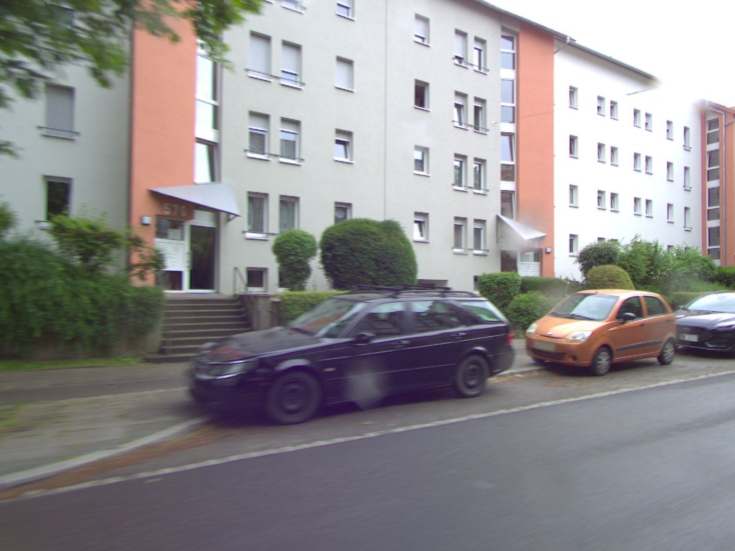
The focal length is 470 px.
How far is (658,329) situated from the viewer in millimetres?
9475

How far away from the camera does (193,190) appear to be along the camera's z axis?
14418mm

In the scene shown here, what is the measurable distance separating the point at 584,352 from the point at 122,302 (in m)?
9.44

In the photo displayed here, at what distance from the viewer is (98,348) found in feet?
33.9

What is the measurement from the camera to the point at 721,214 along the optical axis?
1245 inches

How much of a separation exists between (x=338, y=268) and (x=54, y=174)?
900 cm

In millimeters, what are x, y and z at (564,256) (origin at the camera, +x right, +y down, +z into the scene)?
(10857, -1028, 25640)

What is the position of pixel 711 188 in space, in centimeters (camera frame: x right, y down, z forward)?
(2344, -569, 3172)

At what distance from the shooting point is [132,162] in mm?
13421

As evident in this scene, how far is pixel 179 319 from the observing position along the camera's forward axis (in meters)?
12.1

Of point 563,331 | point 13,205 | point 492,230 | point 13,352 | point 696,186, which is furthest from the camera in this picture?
point 696,186

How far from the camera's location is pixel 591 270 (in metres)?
19.9

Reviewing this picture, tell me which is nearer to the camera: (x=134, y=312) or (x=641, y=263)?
(x=134, y=312)

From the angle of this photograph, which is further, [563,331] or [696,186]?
[696,186]

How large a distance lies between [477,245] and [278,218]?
9429 millimetres

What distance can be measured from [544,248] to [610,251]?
9.27 feet

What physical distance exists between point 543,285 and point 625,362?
8.34 meters

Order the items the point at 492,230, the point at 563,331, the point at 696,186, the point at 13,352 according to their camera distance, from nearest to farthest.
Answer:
the point at 563,331 → the point at 13,352 → the point at 492,230 → the point at 696,186

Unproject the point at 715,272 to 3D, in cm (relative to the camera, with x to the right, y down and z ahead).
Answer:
(2052, -15, 2739)

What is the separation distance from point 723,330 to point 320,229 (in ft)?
40.2

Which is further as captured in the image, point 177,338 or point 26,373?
point 177,338

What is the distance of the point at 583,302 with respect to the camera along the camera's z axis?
1037 cm

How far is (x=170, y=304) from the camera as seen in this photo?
12653 mm
